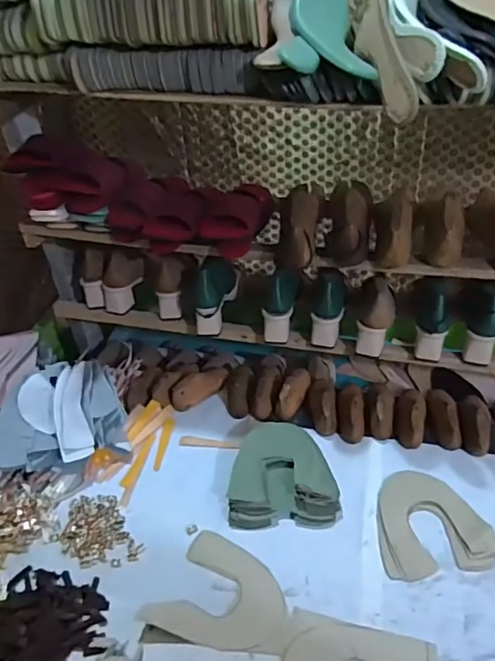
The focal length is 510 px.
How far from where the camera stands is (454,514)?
80.2cm

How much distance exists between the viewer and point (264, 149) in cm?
114.9

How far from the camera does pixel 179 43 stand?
2.310 ft

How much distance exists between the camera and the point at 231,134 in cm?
114.7

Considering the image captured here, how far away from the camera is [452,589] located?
71.7 centimetres

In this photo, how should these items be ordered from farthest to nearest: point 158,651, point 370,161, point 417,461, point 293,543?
point 370,161 > point 417,461 > point 293,543 > point 158,651

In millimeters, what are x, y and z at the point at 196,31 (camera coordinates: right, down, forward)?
(-69, -403, 691)

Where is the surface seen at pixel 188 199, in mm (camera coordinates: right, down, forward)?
(-100, -221, 866)

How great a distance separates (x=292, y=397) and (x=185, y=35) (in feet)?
2.061

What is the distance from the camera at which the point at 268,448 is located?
886mm

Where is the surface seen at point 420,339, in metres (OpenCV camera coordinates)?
(0.313, 0.017, 0.925)

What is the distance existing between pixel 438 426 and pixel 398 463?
0.341 ft

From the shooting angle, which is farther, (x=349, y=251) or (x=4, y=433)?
(x=4, y=433)

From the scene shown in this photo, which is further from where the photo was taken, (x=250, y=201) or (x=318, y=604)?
(x=250, y=201)

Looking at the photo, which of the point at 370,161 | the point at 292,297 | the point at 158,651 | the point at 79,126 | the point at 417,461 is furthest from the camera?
the point at 79,126

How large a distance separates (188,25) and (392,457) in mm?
743

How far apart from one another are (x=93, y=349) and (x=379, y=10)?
3.048 feet

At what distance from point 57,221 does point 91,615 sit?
64.8cm

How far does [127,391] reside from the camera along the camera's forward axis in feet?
3.306

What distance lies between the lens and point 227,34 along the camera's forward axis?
68.4cm

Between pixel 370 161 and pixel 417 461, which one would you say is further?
pixel 370 161

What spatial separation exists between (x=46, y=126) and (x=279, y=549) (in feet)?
3.451

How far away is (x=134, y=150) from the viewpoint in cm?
122.8
